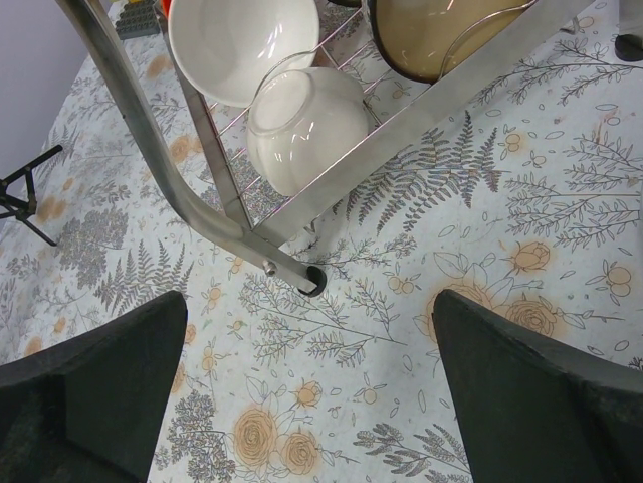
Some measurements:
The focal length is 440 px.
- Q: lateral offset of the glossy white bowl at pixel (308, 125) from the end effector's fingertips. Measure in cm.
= 0.1 to the left
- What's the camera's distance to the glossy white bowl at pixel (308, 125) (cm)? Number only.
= 27.7
